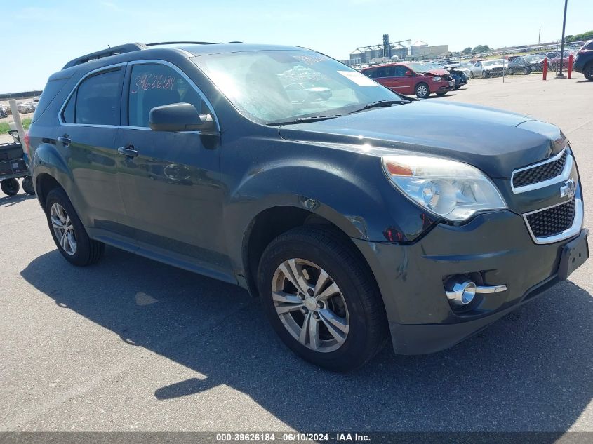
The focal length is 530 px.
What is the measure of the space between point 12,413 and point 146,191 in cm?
162

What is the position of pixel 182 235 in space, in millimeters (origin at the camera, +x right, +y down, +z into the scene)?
(-789, 92, 3652)

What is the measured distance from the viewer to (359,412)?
2660 mm

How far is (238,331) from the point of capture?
11.9ft

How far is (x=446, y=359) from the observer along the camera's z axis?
10.0 feet

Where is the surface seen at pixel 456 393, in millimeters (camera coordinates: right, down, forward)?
(826, 884, 2734)

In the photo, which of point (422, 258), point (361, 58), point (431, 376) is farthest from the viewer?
point (361, 58)

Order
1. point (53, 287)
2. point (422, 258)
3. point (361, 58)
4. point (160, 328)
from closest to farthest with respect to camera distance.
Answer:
point (422, 258)
point (160, 328)
point (53, 287)
point (361, 58)

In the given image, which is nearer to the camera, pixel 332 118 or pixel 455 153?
pixel 455 153

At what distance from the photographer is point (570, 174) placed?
2.95m

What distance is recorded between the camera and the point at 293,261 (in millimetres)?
2941

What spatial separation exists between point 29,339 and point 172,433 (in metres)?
1.80

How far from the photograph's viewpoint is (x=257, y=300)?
13.4 ft

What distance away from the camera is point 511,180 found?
2.55 meters

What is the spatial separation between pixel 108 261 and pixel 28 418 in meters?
2.58

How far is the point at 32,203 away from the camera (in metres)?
8.83

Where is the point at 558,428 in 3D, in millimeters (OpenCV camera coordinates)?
(1180, 930, 2387)

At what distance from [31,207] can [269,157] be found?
6.89 meters

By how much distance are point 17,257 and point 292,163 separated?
14.1 feet

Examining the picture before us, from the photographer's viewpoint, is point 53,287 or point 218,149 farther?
point 53,287

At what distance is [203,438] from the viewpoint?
259 centimetres

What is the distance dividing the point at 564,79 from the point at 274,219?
27257 mm

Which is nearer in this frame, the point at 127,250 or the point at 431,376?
the point at 431,376
